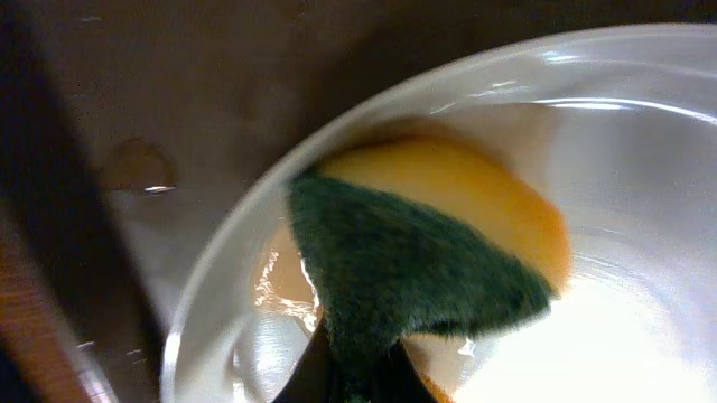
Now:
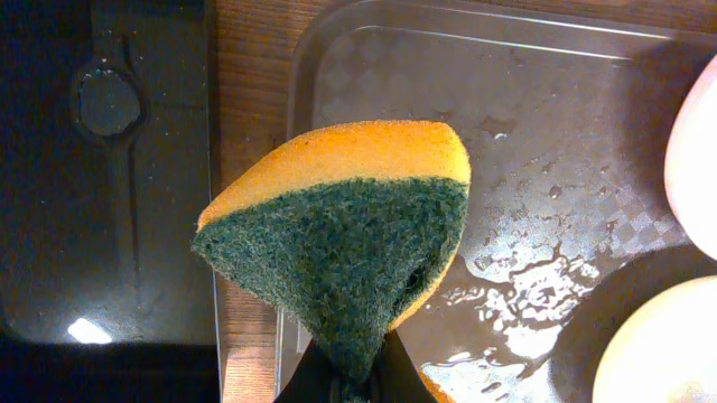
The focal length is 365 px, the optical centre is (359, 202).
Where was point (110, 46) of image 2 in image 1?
out of view
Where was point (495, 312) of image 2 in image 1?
out of view
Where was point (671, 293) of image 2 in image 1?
out of view
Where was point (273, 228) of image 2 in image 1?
moved
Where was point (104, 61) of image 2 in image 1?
out of view
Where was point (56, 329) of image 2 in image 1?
out of view
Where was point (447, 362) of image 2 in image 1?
out of view
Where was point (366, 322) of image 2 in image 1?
moved
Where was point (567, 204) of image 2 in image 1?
out of view
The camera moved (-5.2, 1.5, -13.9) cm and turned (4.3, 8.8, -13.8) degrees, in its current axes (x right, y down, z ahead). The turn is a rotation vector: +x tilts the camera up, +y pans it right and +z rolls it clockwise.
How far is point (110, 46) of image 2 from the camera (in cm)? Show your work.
Match in image 1: out of view, so can't triangulate
Estimated depth ≈ 19.9 cm
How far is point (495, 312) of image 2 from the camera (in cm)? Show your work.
Match in image 1: out of view, so can't triangulate
Estimated depth ≈ 26.1 cm
